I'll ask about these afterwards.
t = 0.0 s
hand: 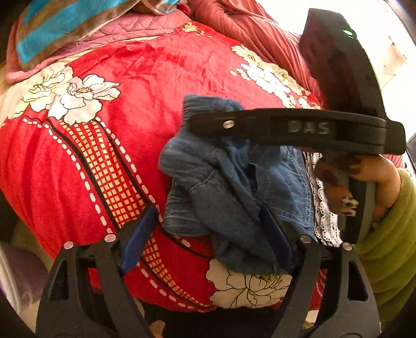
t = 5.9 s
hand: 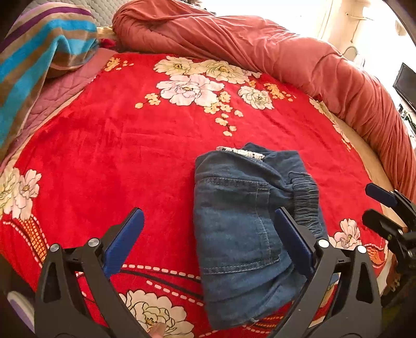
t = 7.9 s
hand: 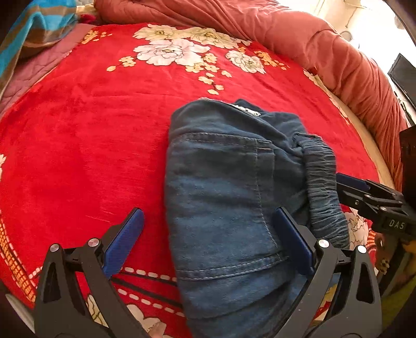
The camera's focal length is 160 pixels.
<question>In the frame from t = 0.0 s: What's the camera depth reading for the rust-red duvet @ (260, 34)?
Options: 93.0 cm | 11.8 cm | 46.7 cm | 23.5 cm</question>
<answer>46.7 cm</answer>
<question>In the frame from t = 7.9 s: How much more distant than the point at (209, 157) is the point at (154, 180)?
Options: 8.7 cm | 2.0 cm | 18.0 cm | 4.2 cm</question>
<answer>2.0 cm</answer>
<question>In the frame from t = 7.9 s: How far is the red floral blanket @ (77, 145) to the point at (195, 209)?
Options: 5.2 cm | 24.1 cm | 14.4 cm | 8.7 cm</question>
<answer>14.4 cm</answer>
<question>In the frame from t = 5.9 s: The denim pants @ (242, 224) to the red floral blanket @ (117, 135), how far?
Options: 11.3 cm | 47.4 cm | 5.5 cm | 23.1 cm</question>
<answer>23.1 cm</answer>
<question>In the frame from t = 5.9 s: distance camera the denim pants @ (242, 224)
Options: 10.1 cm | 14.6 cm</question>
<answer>14.6 cm</answer>
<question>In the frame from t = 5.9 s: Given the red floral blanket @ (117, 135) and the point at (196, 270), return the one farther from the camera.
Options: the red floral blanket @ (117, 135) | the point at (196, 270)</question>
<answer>the red floral blanket @ (117, 135)</answer>
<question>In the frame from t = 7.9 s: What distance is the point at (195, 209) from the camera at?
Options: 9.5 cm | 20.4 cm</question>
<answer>9.5 cm</answer>
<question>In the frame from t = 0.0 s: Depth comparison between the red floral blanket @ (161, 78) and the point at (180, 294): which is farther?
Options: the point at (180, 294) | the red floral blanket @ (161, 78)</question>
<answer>the red floral blanket @ (161, 78)</answer>
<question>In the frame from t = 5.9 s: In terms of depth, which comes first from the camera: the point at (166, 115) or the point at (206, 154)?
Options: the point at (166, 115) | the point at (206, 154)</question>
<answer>the point at (206, 154)</answer>
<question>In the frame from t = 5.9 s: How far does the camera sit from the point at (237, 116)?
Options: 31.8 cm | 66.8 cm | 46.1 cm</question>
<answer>31.8 cm</answer>
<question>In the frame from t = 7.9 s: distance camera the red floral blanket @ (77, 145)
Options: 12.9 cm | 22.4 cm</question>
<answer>12.9 cm</answer>
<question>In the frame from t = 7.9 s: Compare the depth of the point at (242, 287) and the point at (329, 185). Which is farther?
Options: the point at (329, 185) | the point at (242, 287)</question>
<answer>the point at (329, 185)</answer>
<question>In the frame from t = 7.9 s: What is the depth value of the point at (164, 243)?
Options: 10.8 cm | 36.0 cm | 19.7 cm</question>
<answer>10.8 cm</answer>
